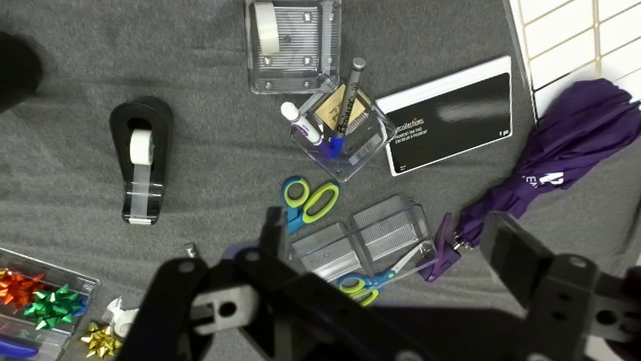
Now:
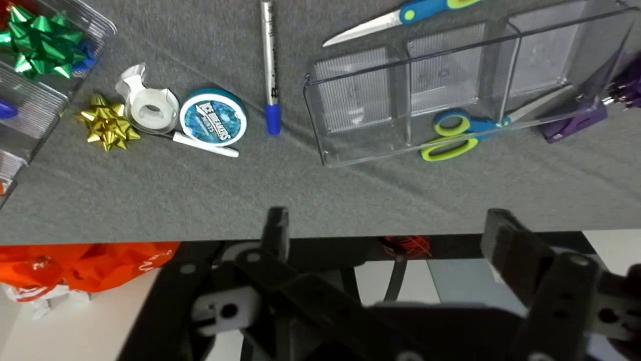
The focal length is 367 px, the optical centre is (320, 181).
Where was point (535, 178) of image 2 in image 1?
[448, 304]
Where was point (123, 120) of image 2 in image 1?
[110, 336]
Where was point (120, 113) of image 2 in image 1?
[107, 332]
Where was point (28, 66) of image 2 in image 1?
[44, 323]
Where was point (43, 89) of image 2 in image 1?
[55, 332]
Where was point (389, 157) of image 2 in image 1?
hidden
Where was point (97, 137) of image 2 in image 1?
[93, 352]
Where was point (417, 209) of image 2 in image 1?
hidden
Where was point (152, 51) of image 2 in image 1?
[125, 289]
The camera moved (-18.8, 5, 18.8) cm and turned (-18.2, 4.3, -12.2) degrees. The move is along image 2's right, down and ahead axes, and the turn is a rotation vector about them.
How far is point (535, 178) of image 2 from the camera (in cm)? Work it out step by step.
Match in image 1: (448, 304)
Lens distortion: small
With the camera's turn undone = (448, 304) rotated by (18.2, -4.3, 12.2) degrees = (397, 202)
Shift in x = 397 - 535 = -138 px
Pixels from centre = 397 - 320 = 77 px
Depth = (focal length × move right - pixels from centre × move ahead) / shift = (367 × (-18.8) - 77 × 18.8) / (-138) = (-6899.6 - 1447.6) / (-138) = -8347.2 / (-138) = 60.5 cm
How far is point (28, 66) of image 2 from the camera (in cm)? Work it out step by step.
Match in image 1: (44, 323)
Lens distortion: small
With the camera's turn undone = (44, 323) rotated by (18.2, -4.3, 12.2) degrees = (0, 142)
Shift in y = 142 - 66 = 76 px
Pixels from centre = 142 - 181 = -39 px
Depth = (focal length × move down - pixels from centre × move ahead) / shift = (367 × 5 - (-39) × 18.8) / 76 = (1835 - (-733.2)) / 76 = 2568.2 / 76 = 33.8 cm
